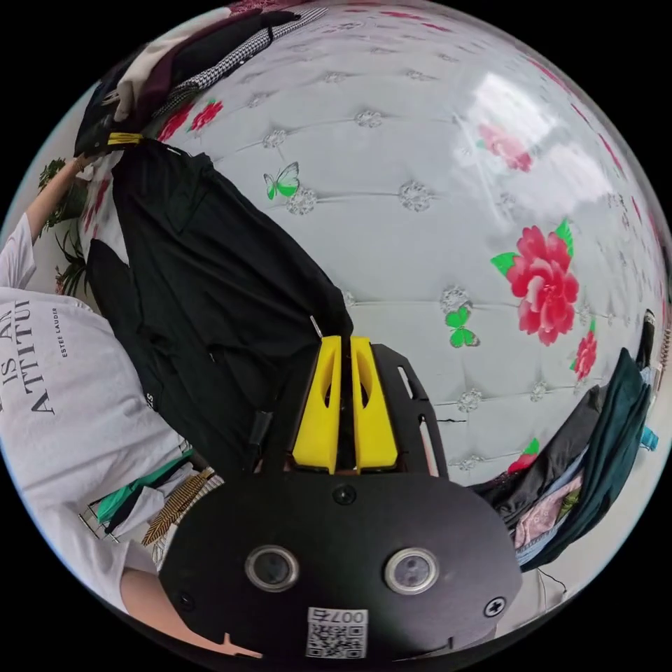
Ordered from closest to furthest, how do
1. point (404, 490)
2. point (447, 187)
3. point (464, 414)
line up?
1. point (404, 490)
2. point (447, 187)
3. point (464, 414)

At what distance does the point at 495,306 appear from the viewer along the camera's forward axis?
0.15 meters

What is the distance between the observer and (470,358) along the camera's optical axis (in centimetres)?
16.6

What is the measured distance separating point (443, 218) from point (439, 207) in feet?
0.04

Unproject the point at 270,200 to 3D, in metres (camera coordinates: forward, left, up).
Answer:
(0.160, 0.067, 0.142)

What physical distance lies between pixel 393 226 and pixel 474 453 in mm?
279

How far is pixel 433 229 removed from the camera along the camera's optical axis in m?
0.14

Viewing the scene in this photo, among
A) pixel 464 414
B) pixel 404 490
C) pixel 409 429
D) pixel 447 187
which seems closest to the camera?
pixel 404 490

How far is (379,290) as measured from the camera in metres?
0.17

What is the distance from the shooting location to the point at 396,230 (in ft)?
0.49

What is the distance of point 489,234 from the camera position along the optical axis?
0.433 ft

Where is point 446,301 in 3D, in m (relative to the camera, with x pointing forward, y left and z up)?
(0.158, -0.098, 0.037)

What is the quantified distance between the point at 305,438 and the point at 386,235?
164 mm

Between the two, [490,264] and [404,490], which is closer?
[404,490]

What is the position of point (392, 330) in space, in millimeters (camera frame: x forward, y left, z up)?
(173, -50, 11)

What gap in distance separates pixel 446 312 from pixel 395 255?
0.226 feet

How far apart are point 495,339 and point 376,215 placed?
0.16 meters

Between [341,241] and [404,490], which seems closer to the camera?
[404,490]

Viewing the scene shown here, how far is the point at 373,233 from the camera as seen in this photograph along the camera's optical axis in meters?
0.15

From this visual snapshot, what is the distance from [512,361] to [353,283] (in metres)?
0.19

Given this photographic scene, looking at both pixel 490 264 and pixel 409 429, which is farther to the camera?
pixel 490 264

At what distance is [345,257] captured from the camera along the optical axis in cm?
16.4

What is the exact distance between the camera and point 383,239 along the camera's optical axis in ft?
0.50
